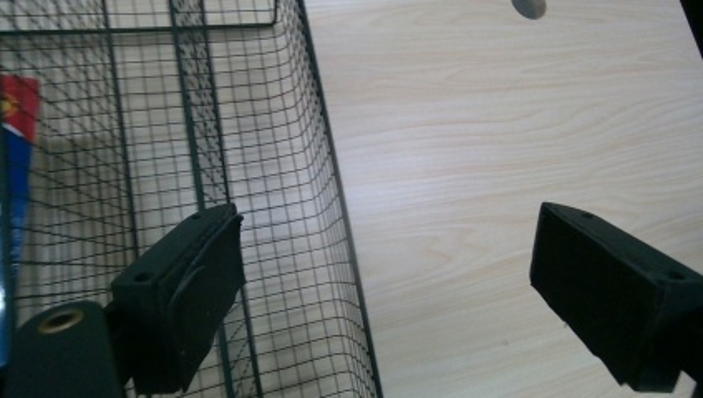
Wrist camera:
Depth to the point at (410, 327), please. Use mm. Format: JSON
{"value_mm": 319}
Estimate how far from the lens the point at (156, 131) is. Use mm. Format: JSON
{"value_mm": 302}
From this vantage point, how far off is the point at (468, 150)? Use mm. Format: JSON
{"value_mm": 367}
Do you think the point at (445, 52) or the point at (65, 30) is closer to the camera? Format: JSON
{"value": "point at (65, 30)"}
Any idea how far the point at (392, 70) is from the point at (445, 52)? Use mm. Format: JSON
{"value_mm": 68}
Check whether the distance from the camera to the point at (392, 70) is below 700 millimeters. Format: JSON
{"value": true}
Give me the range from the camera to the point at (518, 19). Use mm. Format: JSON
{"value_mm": 415}
